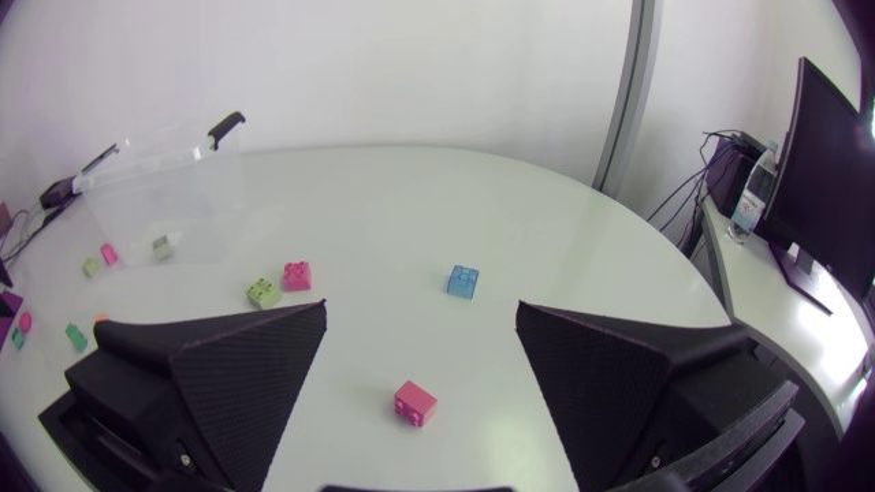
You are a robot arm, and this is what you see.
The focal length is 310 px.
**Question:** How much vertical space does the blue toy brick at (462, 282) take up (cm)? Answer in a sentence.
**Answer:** I'd say 2.0 cm.

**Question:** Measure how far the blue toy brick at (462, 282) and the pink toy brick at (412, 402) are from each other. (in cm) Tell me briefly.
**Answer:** Roughly 16.6 cm in a straight line.

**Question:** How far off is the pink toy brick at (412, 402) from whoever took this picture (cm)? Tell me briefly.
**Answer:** 22.4 cm.

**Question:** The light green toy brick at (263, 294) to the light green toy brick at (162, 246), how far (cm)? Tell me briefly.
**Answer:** roughly 21.8 cm

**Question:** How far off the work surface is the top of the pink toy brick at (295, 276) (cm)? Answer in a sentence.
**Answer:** Its top is 2.2 cm up.

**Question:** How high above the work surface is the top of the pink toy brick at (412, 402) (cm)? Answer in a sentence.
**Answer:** It reaches 3.2 cm.

